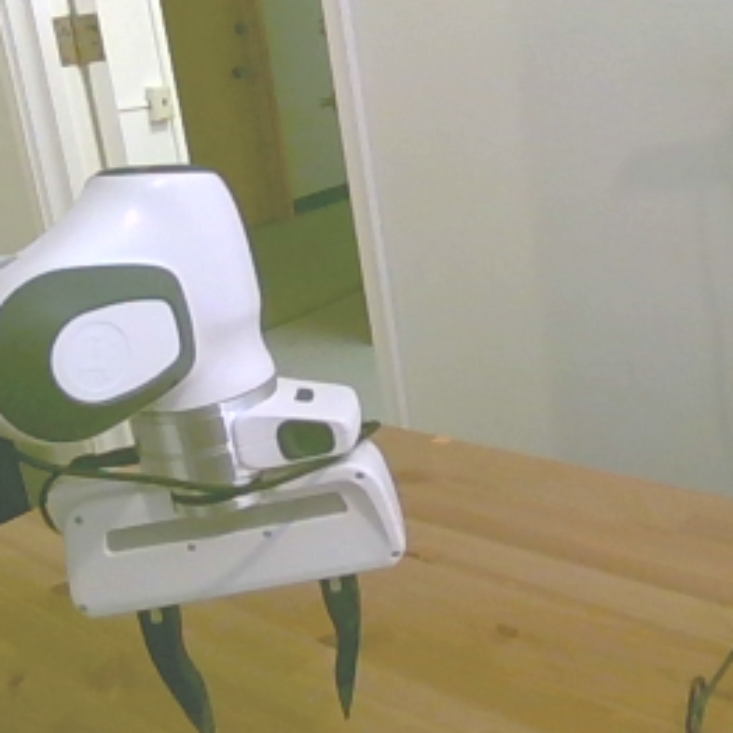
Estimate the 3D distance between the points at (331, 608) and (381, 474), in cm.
9.4
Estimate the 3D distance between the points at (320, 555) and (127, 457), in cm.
12.5
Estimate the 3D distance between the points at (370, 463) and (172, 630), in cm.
16.1
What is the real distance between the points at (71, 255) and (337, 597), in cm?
26.0
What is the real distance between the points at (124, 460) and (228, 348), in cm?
10.2
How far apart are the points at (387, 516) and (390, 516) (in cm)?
0.2
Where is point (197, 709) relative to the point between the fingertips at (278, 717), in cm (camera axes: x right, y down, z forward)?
-4.7, -1.1, -1.5
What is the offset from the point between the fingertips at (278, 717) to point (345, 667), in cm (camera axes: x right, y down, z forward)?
4.3, -3.7, -1.7
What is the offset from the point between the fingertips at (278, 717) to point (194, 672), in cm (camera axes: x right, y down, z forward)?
-4.7, -3.5, -2.0
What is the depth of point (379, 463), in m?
0.636
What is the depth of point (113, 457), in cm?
64.2
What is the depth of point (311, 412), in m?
0.621
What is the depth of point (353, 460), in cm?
62.6
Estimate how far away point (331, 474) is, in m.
0.627
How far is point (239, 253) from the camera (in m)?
0.608
